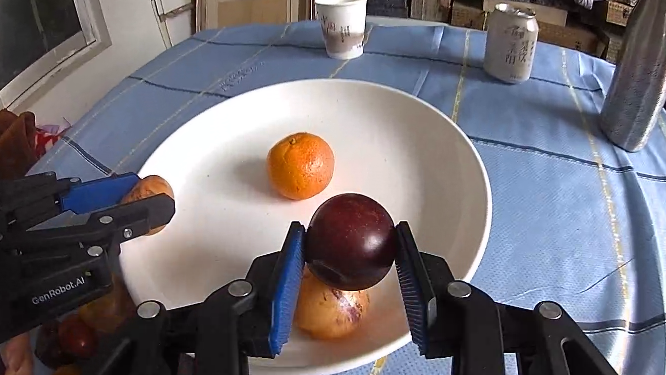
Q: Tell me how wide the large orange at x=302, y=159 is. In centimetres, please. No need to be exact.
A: about 5 cm
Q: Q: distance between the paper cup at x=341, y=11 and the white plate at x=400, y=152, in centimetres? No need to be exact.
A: about 23 cm
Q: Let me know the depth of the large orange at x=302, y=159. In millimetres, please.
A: about 199 mm
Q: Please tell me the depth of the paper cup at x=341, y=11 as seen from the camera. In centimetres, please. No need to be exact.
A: about 37 cm
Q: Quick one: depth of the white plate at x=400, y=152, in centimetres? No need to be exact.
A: about 25 cm
